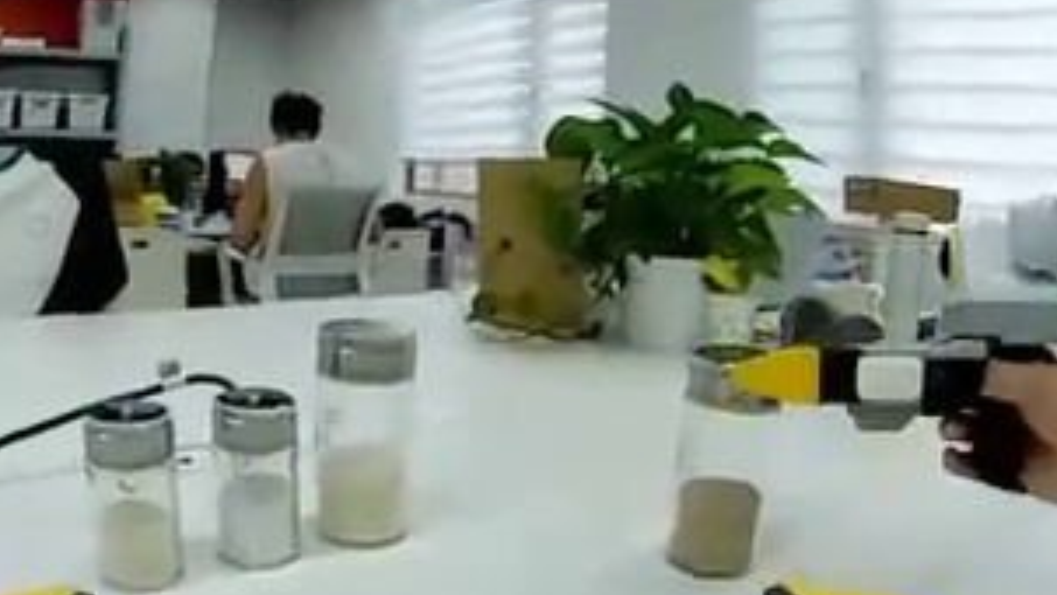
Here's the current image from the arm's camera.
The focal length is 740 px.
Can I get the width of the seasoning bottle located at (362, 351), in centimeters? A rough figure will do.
Approximately 5 cm.

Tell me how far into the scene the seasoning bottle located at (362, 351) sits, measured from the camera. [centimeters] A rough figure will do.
Approximately 38 cm.

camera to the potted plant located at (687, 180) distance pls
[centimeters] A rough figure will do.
Approximately 88 cm.

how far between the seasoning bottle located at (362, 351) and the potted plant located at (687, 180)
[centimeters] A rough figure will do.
Approximately 63 cm.

